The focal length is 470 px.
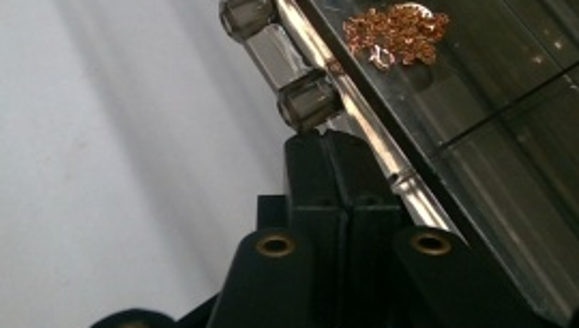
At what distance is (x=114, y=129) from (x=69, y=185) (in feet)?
0.09

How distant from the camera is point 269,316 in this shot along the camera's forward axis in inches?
2.26

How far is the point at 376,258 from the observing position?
7.8 cm

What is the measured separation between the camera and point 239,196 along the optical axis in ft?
0.59

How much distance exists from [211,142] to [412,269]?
131mm

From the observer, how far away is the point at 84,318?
0.16 m

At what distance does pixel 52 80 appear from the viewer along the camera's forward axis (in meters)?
0.19

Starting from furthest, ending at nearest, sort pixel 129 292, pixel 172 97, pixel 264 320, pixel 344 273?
1. pixel 172 97
2. pixel 129 292
3. pixel 344 273
4. pixel 264 320

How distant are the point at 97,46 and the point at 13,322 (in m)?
0.11

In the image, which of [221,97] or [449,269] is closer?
[449,269]

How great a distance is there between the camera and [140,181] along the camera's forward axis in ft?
0.58

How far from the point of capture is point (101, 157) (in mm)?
179

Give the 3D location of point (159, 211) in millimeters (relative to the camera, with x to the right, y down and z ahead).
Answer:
(-49, 17, 176)

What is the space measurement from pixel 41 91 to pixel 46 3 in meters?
0.04

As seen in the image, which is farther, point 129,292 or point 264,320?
point 129,292

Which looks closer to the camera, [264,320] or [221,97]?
[264,320]

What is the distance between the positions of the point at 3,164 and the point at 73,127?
0.03 metres

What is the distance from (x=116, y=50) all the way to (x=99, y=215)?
0.07 meters

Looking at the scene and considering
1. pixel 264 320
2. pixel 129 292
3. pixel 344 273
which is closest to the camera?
pixel 264 320

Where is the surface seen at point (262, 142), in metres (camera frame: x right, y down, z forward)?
(-0.011, -0.009, 0.187)

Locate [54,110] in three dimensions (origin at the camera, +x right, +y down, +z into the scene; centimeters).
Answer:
(-9.4, -2.2, 18.3)

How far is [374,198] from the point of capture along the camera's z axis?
0.08m

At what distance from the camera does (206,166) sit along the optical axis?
0.18 metres
